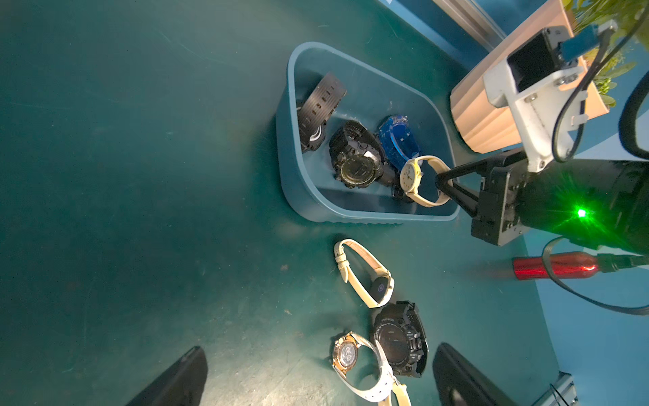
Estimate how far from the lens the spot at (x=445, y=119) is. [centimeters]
45.7 cm

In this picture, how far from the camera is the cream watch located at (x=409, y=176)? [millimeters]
261 mm

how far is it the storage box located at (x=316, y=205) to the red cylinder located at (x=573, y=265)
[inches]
20.9 in

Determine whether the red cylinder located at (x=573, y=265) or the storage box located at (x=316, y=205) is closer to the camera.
The storage box

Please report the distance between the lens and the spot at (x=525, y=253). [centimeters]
53.1 cm

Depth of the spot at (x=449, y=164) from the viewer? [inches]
12.1 in

